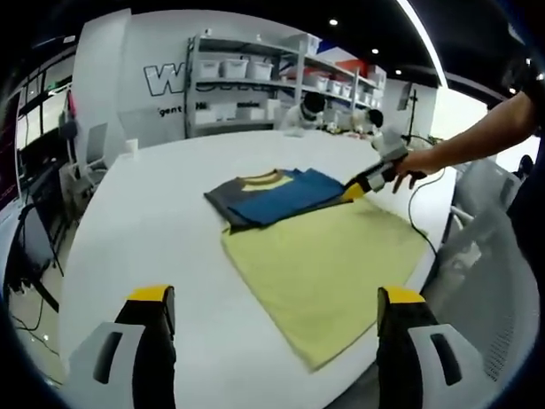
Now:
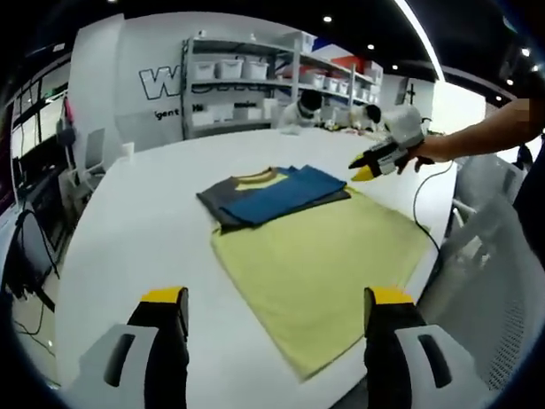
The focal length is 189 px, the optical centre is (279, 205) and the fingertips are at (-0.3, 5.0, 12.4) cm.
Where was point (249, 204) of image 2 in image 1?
[256, 205]
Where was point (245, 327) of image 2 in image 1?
[255, 322]
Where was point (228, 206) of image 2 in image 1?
[235, 206]
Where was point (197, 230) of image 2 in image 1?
[204, 229]
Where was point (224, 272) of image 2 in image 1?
[235, 270]
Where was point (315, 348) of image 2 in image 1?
[324, 341]
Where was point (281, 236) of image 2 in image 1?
[288, 237]
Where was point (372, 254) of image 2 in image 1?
[374, 256]
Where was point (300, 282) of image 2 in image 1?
[308, 281]
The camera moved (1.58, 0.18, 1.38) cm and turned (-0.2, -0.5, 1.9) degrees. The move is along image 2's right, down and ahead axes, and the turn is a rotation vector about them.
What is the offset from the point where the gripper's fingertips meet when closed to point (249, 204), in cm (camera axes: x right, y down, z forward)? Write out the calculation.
In image 1: (256, 205)
Lens distortion: small
Without the rotation = (256, 205) rotated by (0.2, 0.5, -1.9) degrees = (258, 205)
Parallax in x = 258 − 249 = 9 px, too small to triangulate
Depth by eye ≈ 36.0 cm
Right of the camera ≈ -5.9 cm
Down from the camera ≈ -0.1 cm
Offset = (right, down, depth) − fingertips = (-5.9, -0.1, 36.0) − (-0.3, 5.0, 12.4) = (-5.6, -5.1, 23.6) cm
Would the fingertips close on that exact spot? no
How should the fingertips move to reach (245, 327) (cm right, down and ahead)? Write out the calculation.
In image 1: (255, 322)
Lens distortion: too large to triangulate
Depth by eye ≈ 16.4 cm
Right of the camera ≈ -3.6 cm
Down from the camera ≈ 12.8 cm
Offset = (right, down, depth) − fingertips = (-3.6, 12.8, 16.4) − (-0.3, 5.0, 12.4) = (-3.3, 7.8, 4.0) cm
Would the fingertips close on that exact spot? no
